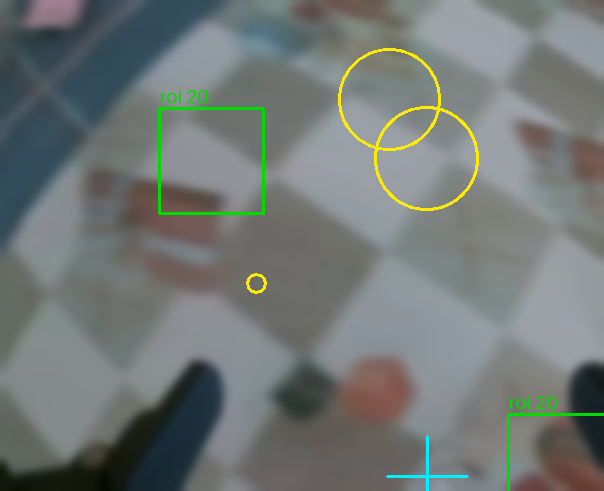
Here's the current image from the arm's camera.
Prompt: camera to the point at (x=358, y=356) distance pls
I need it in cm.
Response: The camera is 17.9 centimeters from the point at (x=358, y=356).

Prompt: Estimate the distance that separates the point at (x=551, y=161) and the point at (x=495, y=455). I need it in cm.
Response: Estimated: 15.6 centimeters.

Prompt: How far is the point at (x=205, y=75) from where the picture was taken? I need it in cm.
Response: Estimated at 23.5 centimeters.

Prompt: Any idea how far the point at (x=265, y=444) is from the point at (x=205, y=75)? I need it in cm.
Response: 20.1 centimeters or so.

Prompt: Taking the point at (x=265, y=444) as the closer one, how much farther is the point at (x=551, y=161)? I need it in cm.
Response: Depth difference is 2.6 centimeters.

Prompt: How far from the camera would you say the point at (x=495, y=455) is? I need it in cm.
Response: The camera is 15.7 centimeters from the point at (x=495, y=455).

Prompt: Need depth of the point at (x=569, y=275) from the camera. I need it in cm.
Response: 17.8 centimeters, roughly.

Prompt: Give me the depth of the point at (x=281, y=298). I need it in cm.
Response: I'd say 19.0 centimeters.

